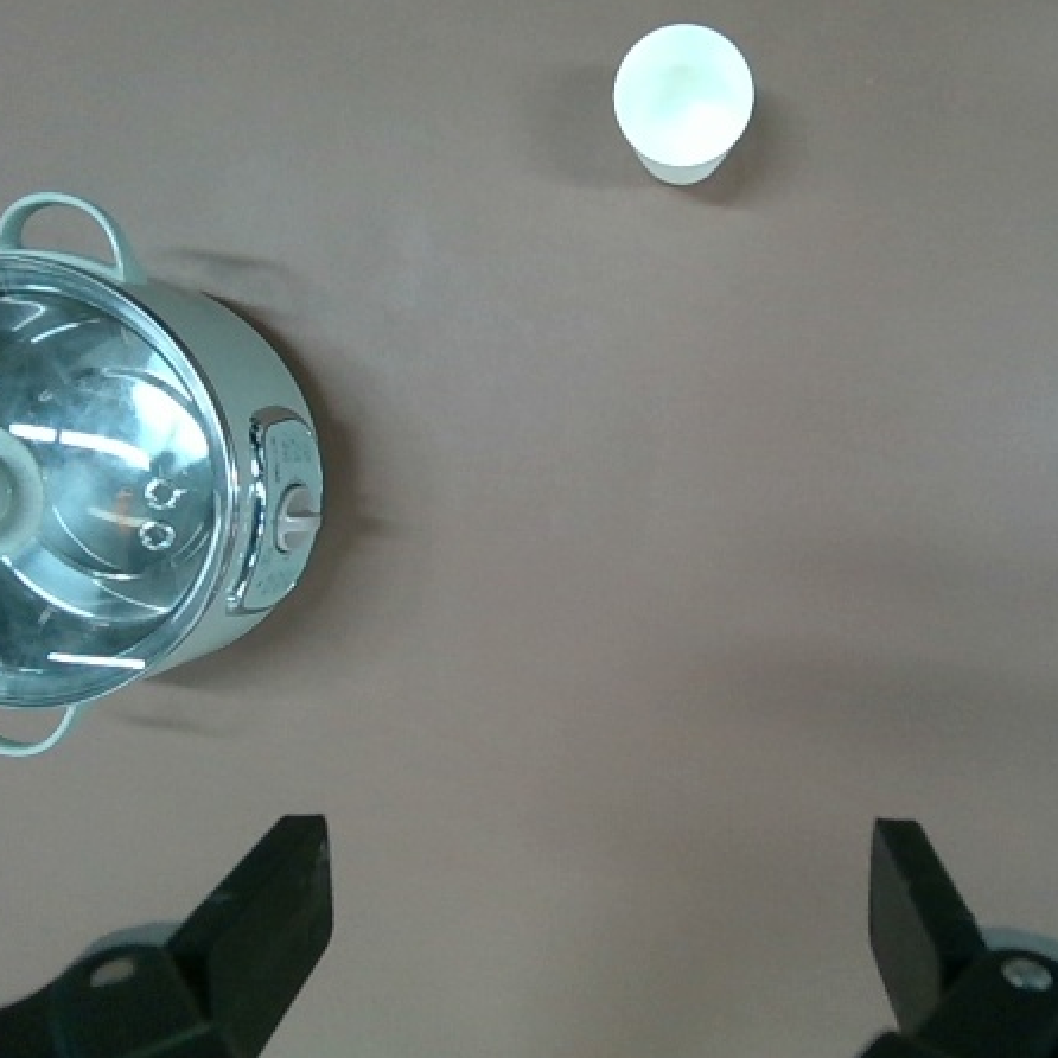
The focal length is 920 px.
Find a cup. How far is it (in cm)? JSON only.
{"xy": [684, 88], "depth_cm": 52.4}
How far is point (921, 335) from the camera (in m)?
0.601
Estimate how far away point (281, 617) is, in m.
0.623
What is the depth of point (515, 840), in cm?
63.7
